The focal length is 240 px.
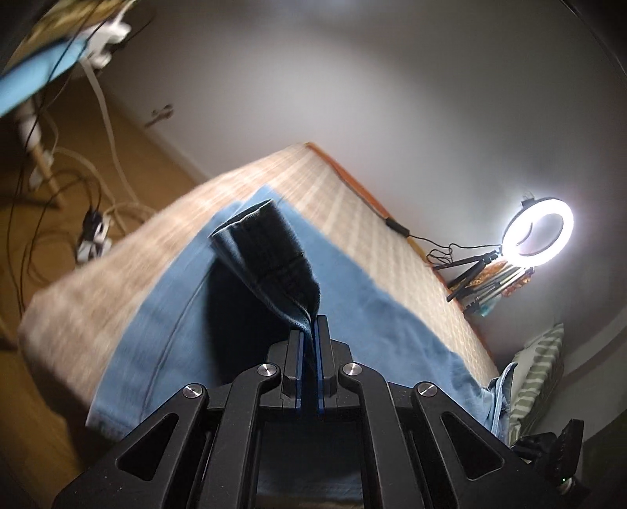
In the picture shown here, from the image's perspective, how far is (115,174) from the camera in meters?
0.47

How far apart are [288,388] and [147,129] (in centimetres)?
89.6

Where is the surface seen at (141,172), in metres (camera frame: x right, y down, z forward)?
(-0.477, -0.244, 0.538)

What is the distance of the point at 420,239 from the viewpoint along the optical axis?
0.62 m

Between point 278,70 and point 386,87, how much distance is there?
268mm

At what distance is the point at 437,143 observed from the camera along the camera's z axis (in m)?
0.48

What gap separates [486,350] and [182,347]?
1.03 meters

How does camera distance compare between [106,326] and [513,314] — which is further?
[513,314]

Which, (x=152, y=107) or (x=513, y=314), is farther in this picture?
(x=513, y=314)

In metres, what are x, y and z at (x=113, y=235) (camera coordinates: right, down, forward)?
(-0.433, -0.051, 0.404)

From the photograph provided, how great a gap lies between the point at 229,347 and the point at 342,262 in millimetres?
185

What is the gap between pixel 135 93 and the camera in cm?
53.6

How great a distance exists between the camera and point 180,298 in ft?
0.46

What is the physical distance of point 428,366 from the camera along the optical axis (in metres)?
0.28

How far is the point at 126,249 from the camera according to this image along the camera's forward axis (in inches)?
5.50

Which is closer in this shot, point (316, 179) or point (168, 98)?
point (316, 179)

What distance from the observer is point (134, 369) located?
9.6 cm
